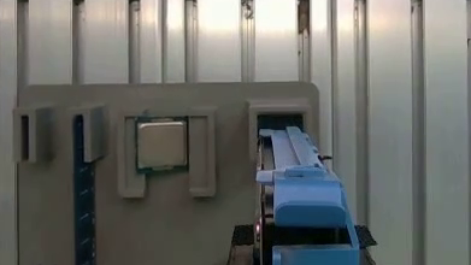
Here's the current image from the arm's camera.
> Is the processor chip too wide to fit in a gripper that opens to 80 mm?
No
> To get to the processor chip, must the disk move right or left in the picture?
Left
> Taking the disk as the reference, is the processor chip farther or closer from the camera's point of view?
Farther
